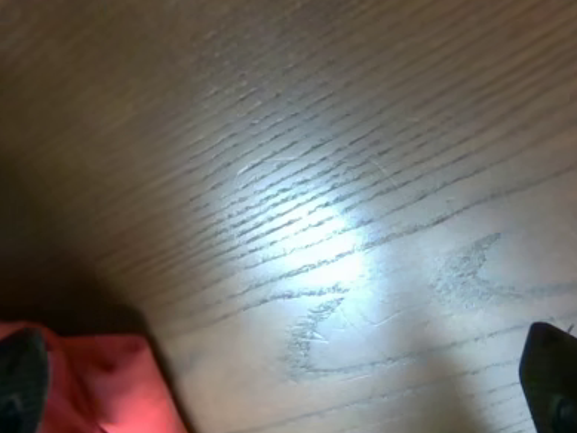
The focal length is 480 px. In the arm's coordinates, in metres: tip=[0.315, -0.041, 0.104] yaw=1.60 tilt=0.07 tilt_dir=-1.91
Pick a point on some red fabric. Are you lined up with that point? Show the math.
Red fabric: at (111, 418)
Going straight down, the gripper lands at: (299, 162)
Offset right in the picture ≈ -0.091 m
Offset up in the picture ≈ -0.133 m
Picture right, in the arm's axes = (cos(yaw), sin(yaw)) = (cos(1.60), sin(1.60)) = (-0.029, 1.000)
Picture up, in the arm's axes = (-sin(yaw), cos(yaw)) = (-1.000, -0.029)
Move = offset right × picture right + offset up × picture up = -0.091 × (-0.029, 1.000) + (-0.133) × (-1.000, -0.029) = (0.136, -0.087) m
New position = tip + move = (0.315, -0.041) + (0.136, -0.087) = (0.451, -0.128) m
Distance to move = √(0.136² + (-0.087)²) = 0.161 m
Lined up (within 0.02 m)? 0.161 ≥ 0.02, so no
